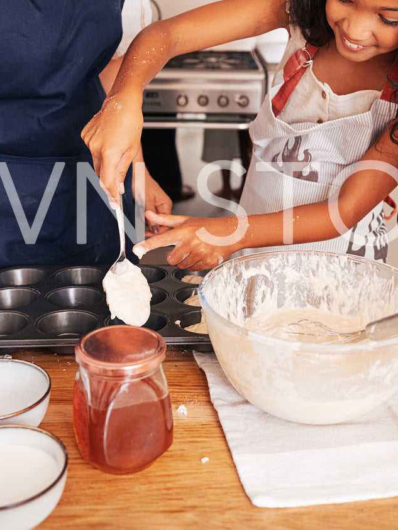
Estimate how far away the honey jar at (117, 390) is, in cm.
70.2
